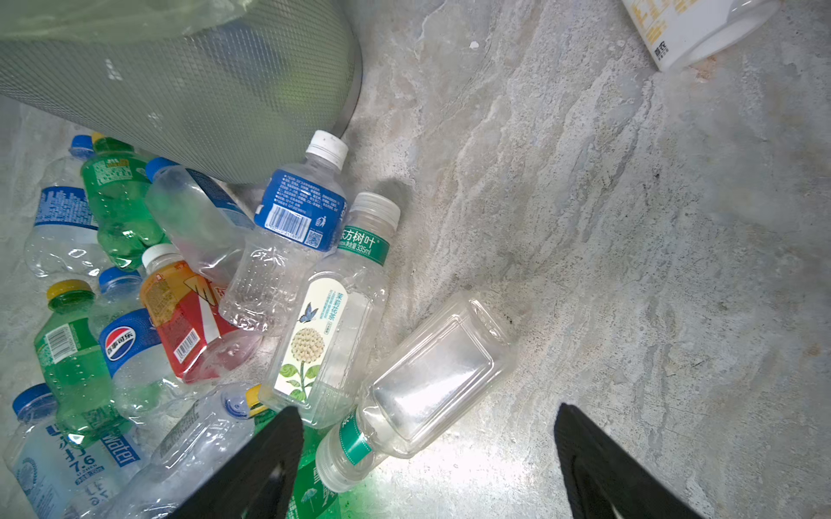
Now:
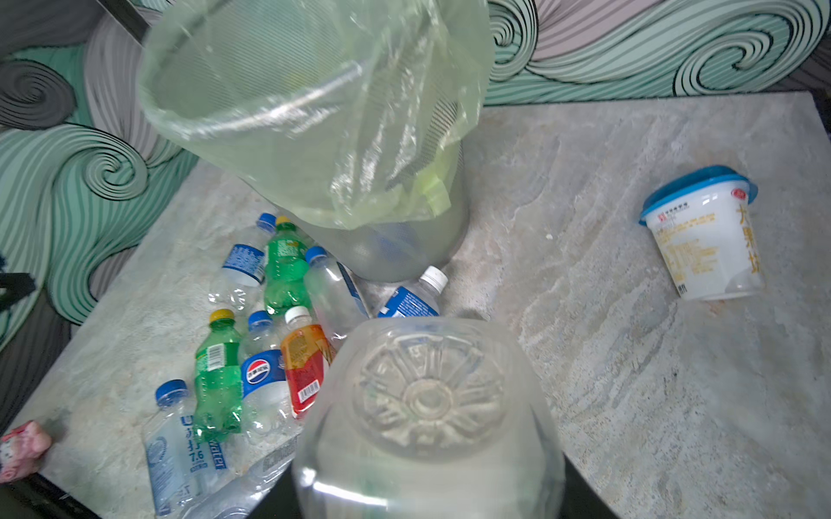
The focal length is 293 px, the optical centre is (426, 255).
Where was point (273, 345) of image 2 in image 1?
[135, 305]
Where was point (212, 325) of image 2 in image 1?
[52, 304]
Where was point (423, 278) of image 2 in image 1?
[310, 150]
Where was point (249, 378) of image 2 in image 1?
[110, 354]
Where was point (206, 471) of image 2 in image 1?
[103, 475]
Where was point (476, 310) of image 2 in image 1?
[396, 178]
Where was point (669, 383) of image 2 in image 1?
[651, 189]
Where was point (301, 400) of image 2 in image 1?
[181, 359]
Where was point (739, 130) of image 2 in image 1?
out of view
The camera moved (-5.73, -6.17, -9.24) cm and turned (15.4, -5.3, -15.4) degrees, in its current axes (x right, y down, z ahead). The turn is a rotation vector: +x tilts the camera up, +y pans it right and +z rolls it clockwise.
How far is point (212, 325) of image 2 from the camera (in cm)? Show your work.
In image 1: (52, 304)
Lens distortion: small
Corrected for the turn = (52, 304) rotated by (-15.4, 5.3, 15.4) degrees = (96, 285)
Parallax in x = 96 - 212 = -116 px
Pixels from centre = 96 - 426 = -330 px
Depth = (focal length · move right - pixels from centre · move ahead) / parallax = (293 · (-5.73) - (-330) · (-9.24)) / (-116) = (-1678.89 - 3049.2) / (-116) = -4728.09 / (-116) = 40.8 cm
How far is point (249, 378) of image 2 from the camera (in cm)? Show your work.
In image 1: (110, 354)
Lens distortion: small
Corrected for the turn = (110, 354) rotated by (-15.4, 5.3, 15.4) degrees = (115, 347)
Parallax in x = 115 - 249 = -134 px
Pixels from centre = 115 - 426 = -311 px
Depth = (focal length · move right - pixels from centre · move ahead) / parallax = (293 · (-5.73) - (-311) · (-9.24)) / (-134) = (-1678.89 - 2873.64) / (-134) = -4552.53 / (-134) = 34.0 cm
